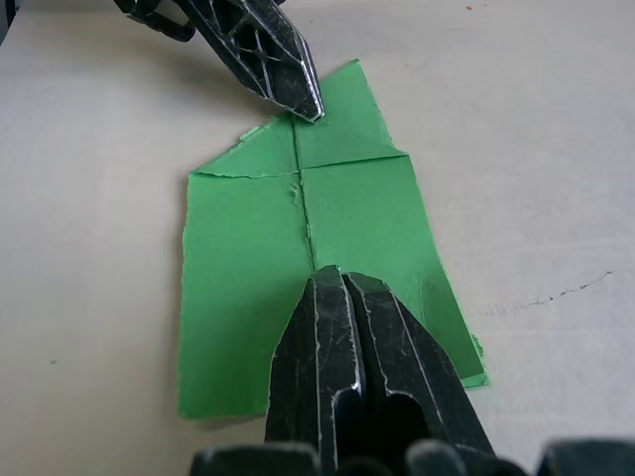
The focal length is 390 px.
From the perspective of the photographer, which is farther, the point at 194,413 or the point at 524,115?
the point at 524,115

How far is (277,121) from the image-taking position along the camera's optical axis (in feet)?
0.470

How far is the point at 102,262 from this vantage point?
4.15 inches

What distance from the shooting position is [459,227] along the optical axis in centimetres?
11.3

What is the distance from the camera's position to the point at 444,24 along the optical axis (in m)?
0.178

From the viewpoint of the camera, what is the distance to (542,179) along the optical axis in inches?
4.87

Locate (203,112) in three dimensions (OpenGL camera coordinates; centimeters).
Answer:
(-4.2, 4.6, -14.4)

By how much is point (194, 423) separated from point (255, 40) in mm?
122

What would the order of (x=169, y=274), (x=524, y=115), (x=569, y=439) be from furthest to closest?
(x=524, y=115) → (x=169, y=274) → (x=569, y=439)

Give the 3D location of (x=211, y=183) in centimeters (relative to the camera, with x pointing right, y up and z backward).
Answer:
(-3.5, 1.8, -12.9)

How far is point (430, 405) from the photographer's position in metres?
0.057

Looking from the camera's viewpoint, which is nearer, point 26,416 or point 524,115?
point 26,416

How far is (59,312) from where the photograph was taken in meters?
0.097

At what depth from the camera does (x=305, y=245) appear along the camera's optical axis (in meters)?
0.116

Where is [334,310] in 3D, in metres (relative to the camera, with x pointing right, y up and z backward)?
(0.003, -0.014, -0.074)

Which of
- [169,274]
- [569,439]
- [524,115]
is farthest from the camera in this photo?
[524,115]

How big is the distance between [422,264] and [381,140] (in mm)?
49

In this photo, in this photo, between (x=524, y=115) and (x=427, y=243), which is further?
(x=524, y=115)

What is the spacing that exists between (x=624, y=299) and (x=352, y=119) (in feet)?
0.326

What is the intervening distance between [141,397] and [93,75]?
0.131 m

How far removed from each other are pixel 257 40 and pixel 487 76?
0.092 meters

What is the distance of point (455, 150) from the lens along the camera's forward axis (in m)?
0.129

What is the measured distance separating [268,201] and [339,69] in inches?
2.85
